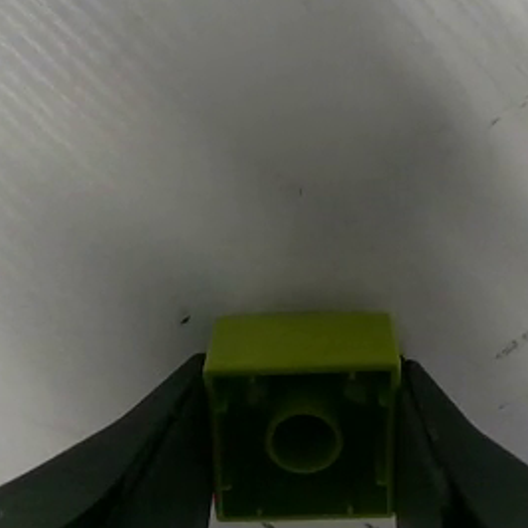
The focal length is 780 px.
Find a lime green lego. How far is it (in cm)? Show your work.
Location: (302, 384)
Opposite edges: (301, 313), (305, 518)
Span in the image = √((305 - 301)² + (518 - 313)²) = 205 px
Real span ≈ 3.7 cm
Distance from the camera = focal length · real span / span in the image = 780 · 3.7 / 205 = 14.1 cm
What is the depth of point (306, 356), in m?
0.129
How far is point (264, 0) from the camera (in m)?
0.123
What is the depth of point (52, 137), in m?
0.131
